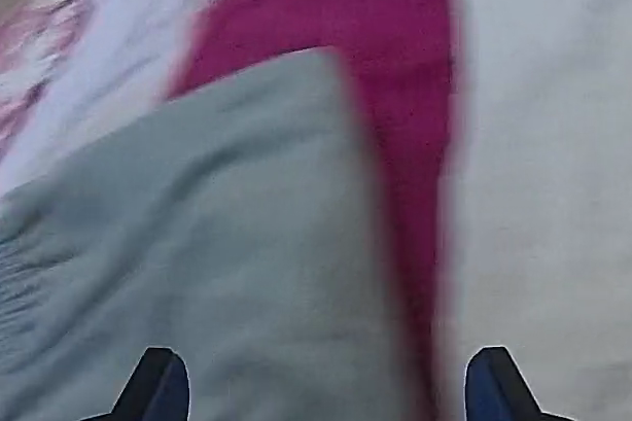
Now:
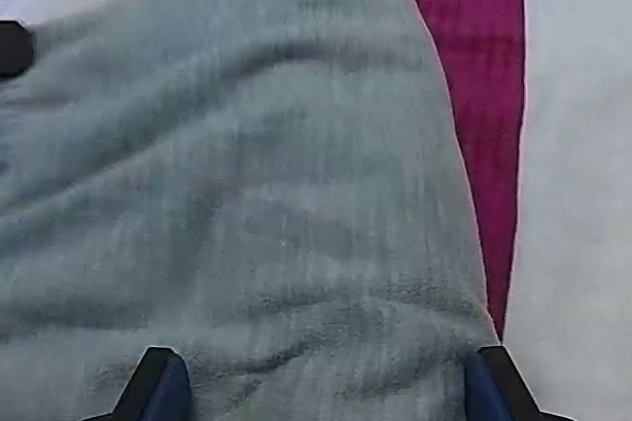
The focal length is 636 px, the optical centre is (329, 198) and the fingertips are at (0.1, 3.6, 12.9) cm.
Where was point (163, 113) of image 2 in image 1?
[131, 246]
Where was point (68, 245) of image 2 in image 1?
[84, 372]
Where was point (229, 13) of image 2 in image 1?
[173, 138]
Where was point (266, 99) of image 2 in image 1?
[200, 211]
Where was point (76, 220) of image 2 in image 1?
[84, 353]
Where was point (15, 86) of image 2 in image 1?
[27, 250]
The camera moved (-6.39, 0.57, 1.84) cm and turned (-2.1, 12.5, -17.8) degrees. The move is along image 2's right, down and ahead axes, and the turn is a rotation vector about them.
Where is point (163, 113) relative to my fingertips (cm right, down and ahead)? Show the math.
In image 1: (131, 246)
Lens distortion: small
Corrected for the turn = (131, 246) rotated by (2.1, -12.5, 17.8) degrees = (-35, 135)
Shift in x = -35 - 163 = -198 px
Pixels from centre = -35 - 329 = -364 px
Depth = (focal length × move right - pixels from centre × move ahead) / shift = (636 × (-6.39) - (-364) × 1.84) / (-198) = (-4064.04 - (-669.76)) / (-198) = -3394.28 / (-198) = 17.1 cm
Right of the camera = (x - centre x) × depth / focal length = (163 - 329) × 17.1 / 636 = -4.5 cm
Down from the camera = (y - centre y) × depth / focal length = (113 - 198) × 17.1 / 636 = -2.3 cm
From the fingertips = (right, down, depth) - fingertips = (-4.5, -2.3, 17.1) - (0.1, 3.6, 12.9) = (-4.6, -5.9, 4.2) cm
Would the fingertips close on that exact spot? no
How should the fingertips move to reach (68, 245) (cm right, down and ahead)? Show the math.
In image 1: (84, 372)
Lens distortion: too large to triangulate
Depth by eye ≈ 14.6 cm
Right of the camera ≈ -6.4 cm
Down from the camera ≈ 1.2 cm
From the fingertips = (right, down, depth) - fingertips = (-6.4, 1.2, 14.6) - (0.1, 3.6, 12.9) = (-6.5, -2.4, 1.7) cm
Would the fingertips close on that exact spot? no
